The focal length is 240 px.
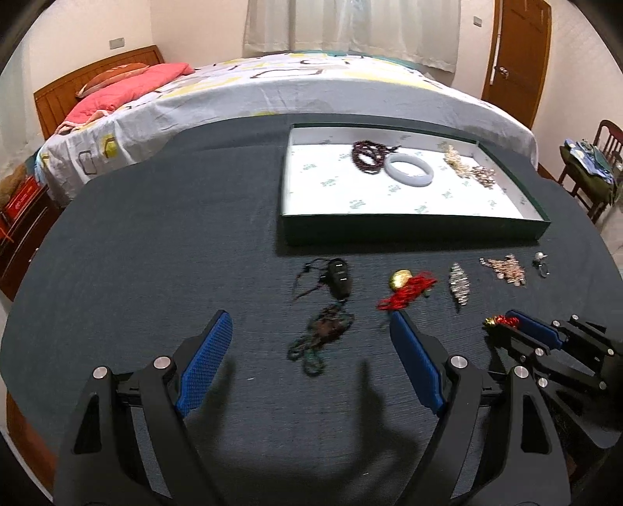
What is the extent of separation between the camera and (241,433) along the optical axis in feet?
0.362

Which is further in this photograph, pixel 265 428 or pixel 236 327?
pixel 236 327

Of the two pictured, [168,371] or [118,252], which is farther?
[118,252]

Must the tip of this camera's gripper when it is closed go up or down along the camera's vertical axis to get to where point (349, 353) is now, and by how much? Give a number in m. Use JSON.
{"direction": "down", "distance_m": 0.032}

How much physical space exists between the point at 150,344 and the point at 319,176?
249 mm

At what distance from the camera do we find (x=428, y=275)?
0.184 metres

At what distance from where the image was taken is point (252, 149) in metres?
0.336

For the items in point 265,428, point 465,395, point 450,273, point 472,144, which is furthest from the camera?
point 472,144

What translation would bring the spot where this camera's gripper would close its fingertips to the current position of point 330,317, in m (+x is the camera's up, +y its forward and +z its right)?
(-0.010, 0.026, 0.013)

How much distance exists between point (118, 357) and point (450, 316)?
26.8 cm

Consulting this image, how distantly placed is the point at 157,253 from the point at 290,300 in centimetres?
14.4

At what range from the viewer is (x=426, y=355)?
0.077 metres

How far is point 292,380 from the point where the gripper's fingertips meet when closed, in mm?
49

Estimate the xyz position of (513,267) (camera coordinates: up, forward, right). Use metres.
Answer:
(-0.016, 0.183, 0.208)

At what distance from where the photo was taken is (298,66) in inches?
27.71

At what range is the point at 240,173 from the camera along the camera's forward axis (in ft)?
0.947

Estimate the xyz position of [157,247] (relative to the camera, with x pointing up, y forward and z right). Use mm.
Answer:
(4, 208, -157)

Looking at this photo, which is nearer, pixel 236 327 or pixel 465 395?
pixel 465 395

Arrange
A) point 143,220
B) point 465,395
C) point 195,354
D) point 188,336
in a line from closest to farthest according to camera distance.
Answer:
point 465,395 < point 195,354 < point 188,336 < point 143,220

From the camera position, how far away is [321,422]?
0.117m

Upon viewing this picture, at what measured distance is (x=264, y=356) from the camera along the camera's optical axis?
0.145 m

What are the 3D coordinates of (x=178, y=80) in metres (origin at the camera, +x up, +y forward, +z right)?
(0.911, 0.887, -0.710)

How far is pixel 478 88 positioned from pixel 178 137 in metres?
2.373

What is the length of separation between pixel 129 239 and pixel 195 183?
11.3cm

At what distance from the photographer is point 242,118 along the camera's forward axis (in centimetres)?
48.6

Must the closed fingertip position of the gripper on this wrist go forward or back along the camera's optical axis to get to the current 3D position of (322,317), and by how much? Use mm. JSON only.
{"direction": "forward", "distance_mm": 29}

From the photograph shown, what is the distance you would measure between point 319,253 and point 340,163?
0.505 feet
